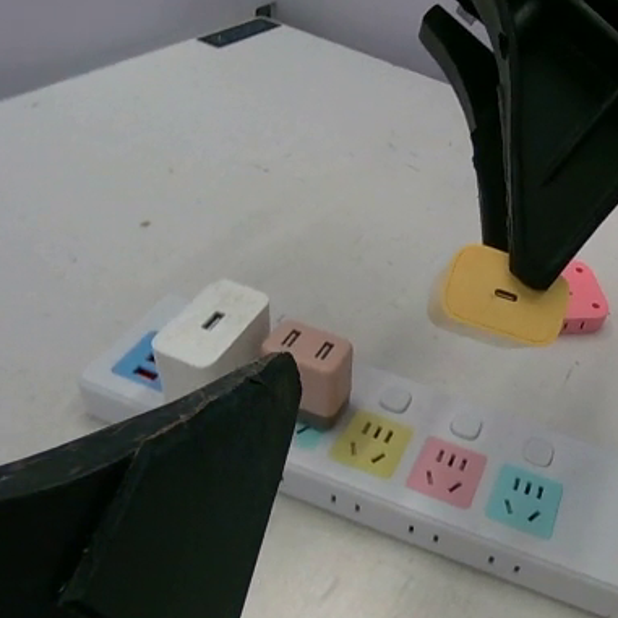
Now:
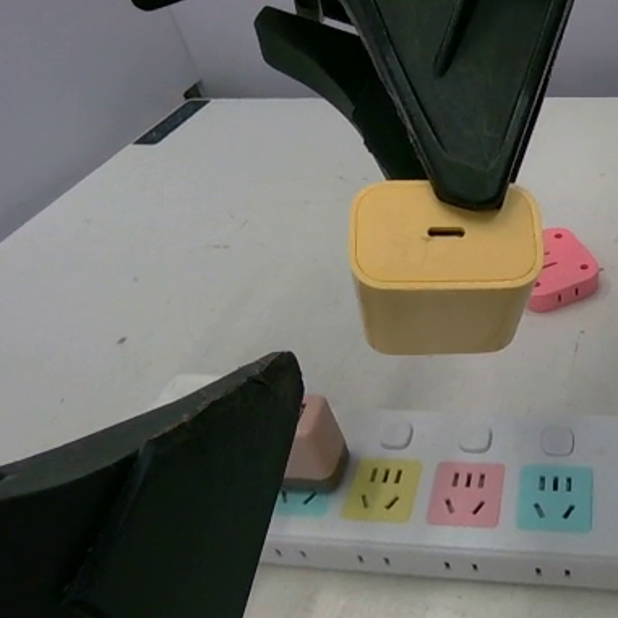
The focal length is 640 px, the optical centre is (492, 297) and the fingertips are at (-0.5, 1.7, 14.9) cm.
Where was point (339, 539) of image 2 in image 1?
[320, 475]
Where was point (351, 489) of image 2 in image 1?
[343, 433]
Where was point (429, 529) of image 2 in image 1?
[405, 492]
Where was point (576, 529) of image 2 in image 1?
[536, 533]
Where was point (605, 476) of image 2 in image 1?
[573, 495]
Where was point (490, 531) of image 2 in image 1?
[460, 511]
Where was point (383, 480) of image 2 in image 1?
[374, 436]
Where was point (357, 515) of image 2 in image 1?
[343, 459]
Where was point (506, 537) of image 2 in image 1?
[473, 521]
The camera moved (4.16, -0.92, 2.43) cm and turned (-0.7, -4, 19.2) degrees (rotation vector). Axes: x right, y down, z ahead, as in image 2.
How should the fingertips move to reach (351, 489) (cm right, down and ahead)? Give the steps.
Same point in image 1: (343, 433)
Lens distortion: small
Without the rotation = (343, 433) rotated by (0.7, 4, -19.2) degrees = (440, 457)
Parallax in x = 440 − 351 = 89 px
Pixels from centre = 440 − 492 = -52 px
Depth = (focal length × move right − pixels from centre × move ahead) ÷ parallax = (640 × 4.16 − (-52) × 2.43) ÷ 89 = (2662.4 − (-126.36)) ÷ 89 = 2788.76 ÷ 89 = 31.3 cm
Right of the camera = (x − centre x) × depth ÷ focal length = (351 − 492) × 31.3 ÷ 640 = -6.9 cm
Down from the camera = (y − centre y) × depth ÷ focal length = (489 − 297) × 31.3 ÷ 640 = 9.4 cm
Offset = (right, down, depth) − fingertips = (-6.9, 9.4, 31.3) − (-0.5, 1.7, 14.9) = (-6.4, 7.7, 16.4) cm
Between the fingers? no
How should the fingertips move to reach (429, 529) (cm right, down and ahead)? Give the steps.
Same point in image 1: (405, 492)
Lens distortion: small
Without the rotation = (405, 492) rotated by (0.7, 4, -19.2) degrees = (517, 493)
Parallax in x = 517 − 429 = 88 px
Pixels from centre = 517 − 492 = 25 px
Depth = (focal length × move right − pixels from centre × move ahead) ÷ parallax = (640 × 4.16 − 25 × 2.43) ÷ 88 = (2662.4 − 60.75) ÷ 88 = 2601.65 ÷ 88 = 29.6 cm
Right of the camera = (x − centre x) × depth ÷ focal length = (429 − 492) × 29.6 ÷ 640 = -2.9 cm
Down from the camera = (y − centre y) × depth ÷ focal length = (529 − 297) × 29.6 ÷ 640 = 10.7 cm
Offset = (right, down, depth) − fingertips = (-2.9, 10.7, 29.6) − (-0.5, 1.7, 14.9) = (-2.4, 9.0, 14.7) cm
Between the fingers? no
